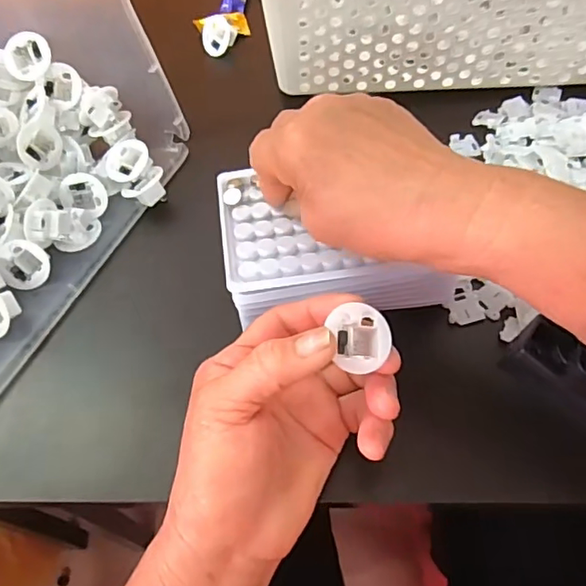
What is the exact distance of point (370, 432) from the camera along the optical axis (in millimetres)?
259

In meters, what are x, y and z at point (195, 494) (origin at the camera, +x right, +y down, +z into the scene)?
(-0.043, 0.089, 0.248)

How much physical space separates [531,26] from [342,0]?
0.453ft

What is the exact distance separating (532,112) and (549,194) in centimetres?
23.8

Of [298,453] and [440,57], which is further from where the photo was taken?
[440,57]

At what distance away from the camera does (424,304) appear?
345 mm

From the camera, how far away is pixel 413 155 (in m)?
0.240

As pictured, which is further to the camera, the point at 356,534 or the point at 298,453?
the point at 356,534

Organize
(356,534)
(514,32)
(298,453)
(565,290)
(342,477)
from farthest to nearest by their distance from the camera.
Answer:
1. (356,534)
2. (514,32)
3. (342,477)
4. (298,453)
5. (565,290)

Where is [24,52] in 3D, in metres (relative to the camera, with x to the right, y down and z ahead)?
(-0.192, -0.171, 0.386)

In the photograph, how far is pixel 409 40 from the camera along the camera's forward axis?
39.7 centimetres

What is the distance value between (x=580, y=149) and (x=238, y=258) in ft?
0.854

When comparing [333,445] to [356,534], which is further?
[356,534]

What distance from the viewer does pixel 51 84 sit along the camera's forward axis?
39.1 centimetres

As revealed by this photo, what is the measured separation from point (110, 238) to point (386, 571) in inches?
30.42

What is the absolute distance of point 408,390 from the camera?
1.132 ft

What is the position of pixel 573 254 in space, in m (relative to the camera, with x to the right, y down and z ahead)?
(0.106, -0.014, 0.210)

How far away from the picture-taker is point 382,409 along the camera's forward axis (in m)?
0.258

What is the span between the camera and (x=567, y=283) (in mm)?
215

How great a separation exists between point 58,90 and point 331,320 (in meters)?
0.279

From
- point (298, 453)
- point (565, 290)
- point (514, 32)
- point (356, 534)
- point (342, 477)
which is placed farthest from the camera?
point (356, 534)

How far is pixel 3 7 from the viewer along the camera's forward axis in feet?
1.225
